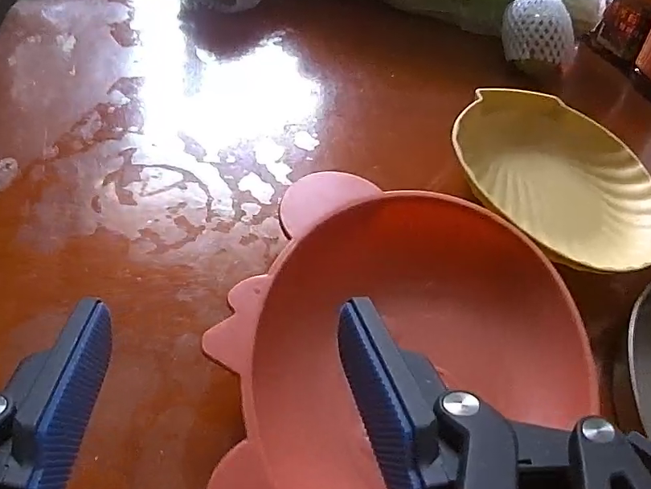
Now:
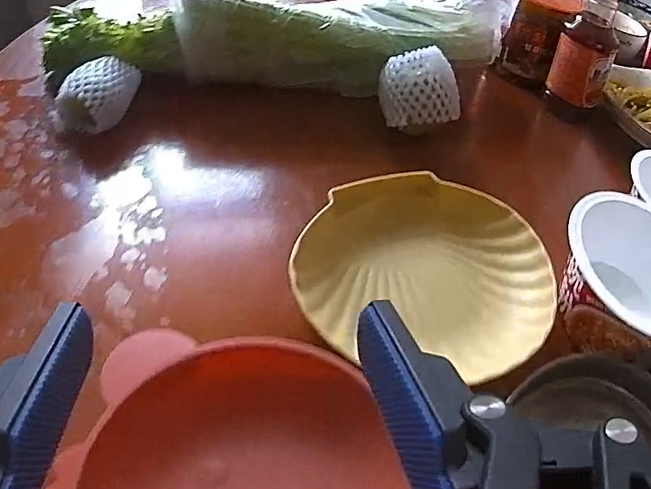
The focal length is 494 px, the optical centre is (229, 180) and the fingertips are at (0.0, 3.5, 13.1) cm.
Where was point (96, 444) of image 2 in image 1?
[282, 272]
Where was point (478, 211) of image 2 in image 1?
[596, 142]
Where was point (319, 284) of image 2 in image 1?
[473, 167]
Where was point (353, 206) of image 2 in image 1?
[495, 109]
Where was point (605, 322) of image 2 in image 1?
out of view
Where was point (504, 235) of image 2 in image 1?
[617, 167]
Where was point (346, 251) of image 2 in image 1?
[488, 148]
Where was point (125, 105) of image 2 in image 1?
out of view
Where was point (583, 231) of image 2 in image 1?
out of view
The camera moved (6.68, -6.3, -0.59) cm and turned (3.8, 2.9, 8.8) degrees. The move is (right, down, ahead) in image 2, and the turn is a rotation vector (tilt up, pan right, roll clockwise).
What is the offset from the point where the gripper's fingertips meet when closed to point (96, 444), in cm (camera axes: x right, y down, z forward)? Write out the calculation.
Match in image 1: (282, 272)
Lens distortion: too large to triangulate
Depth ~ 17.0 cm
Right of the camera ~ -5.2 cm
Down from the camera ~ 10.4 cm
Offset = (right, down, depth) - fingertips = (-5.2, 10.4, 17.0) - (0.0, 3.5, 13.1) = (-5.2, 6.9, 3.9) cm
Is that point where the fingertips would close? no
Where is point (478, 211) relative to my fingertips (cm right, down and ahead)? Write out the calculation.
Match in image 1: (596, 142)
Lens distortion: too large to triangulate
Depth ~ 27.8 cm
Right of the camera ~ 15.4 cm
Down from the camera ~ 1.9 cm
Offset = (right, down, depth) - fingertips = (15.4, 1.9, 27.8) - (0.0, 3.5, 13.1) = (15.4, -1.6, 14.7) cm
Is that point where the fingertips would close? no
